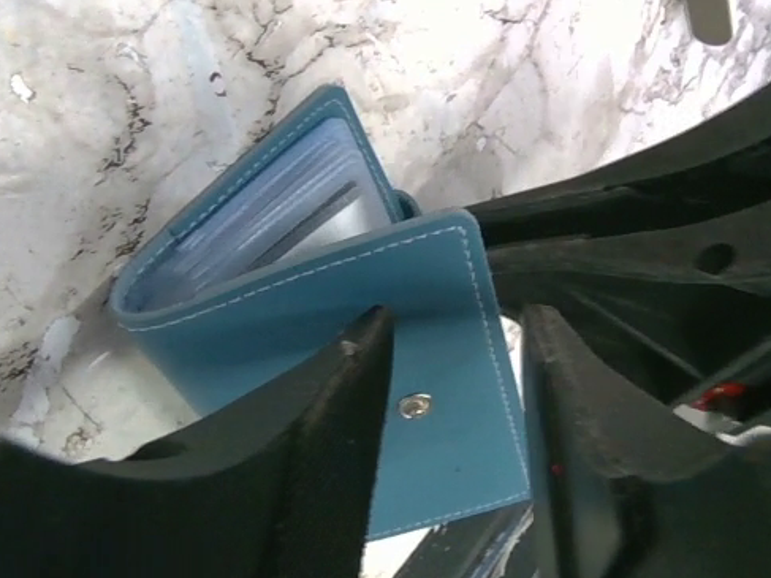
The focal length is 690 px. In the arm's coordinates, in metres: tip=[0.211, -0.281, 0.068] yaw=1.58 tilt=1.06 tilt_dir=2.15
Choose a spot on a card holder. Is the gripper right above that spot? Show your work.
Card holder: at (350, 252)
Spot straight below the gripper: (271, 258)
Error right in the image ≈ -0.019 m (as if seen from straight overhead; perspective puts the point's pixel right of the landing spot)
Error up in the image ≈ 0.019 m
Image right, in the arm's axes = (cos(yaw), sin(yaw)) = (cos(1.58), sin(1.58)) = (-0.009, 1.000)
Image up, in the arm's axes = (-sin(yaw), cos(yaw)) = (-1.000, -0.009)
Move = error right · image right + error up · image up = -0.019 · (-0.009, 1.000) + 0.019 · (-1.000, -0.009) = (-0.019, -0.019) m
Goal = tip + move = (0.211, -0.281) + (-0.019, -0.019) = (0.192, -0.300) m
Length of the move = √((-0.019)² + (-0.019)²) = 0.027 m
Lined up (within 0.02 m)? 0.027 ≥ 0.02, so no
